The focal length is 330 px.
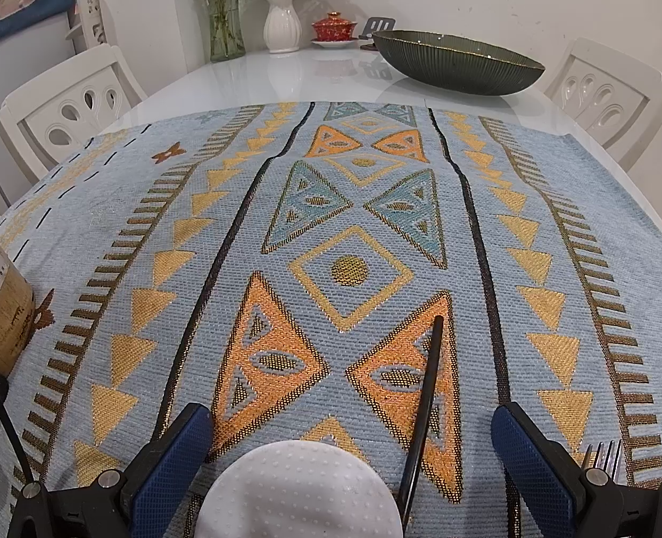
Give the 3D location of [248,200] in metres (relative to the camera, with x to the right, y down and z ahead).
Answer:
(-0.051, -0.044, 0.198)

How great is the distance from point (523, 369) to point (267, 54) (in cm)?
89.9

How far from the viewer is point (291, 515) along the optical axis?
0.079 meters

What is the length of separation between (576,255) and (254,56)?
2.821ft

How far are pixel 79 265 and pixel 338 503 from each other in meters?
0.212

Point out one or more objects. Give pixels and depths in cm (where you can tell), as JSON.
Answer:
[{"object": "blue patterned cloth", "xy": [361, 192], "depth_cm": 19.8}, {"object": "thin black curved handle", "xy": [426, 399], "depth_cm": 10.8}, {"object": "dark ribbed bowl", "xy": [458, 60], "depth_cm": 32.6}, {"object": "white dotted paddle", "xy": [298, 528], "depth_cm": 7.6}, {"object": "red lidded cup", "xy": [332, 26]}, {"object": "white flower vase", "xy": [282, 24]}]

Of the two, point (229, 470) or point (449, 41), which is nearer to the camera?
point (229, 470)

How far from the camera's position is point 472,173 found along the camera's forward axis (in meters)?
0.220

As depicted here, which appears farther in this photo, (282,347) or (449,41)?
(449,41)

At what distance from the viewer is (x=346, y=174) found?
212 millimetres

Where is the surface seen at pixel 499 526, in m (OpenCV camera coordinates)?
(0.056, 0.083, 0.072)

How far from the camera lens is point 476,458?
3.58 inches

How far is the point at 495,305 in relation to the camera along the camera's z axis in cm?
13.5

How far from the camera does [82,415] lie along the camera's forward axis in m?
0.105

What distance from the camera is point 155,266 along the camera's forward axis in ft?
0.540

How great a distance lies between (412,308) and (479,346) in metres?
0.033

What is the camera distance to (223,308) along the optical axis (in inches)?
5.61

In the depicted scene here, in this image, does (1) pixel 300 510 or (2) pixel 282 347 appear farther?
(2) pixel 282 347
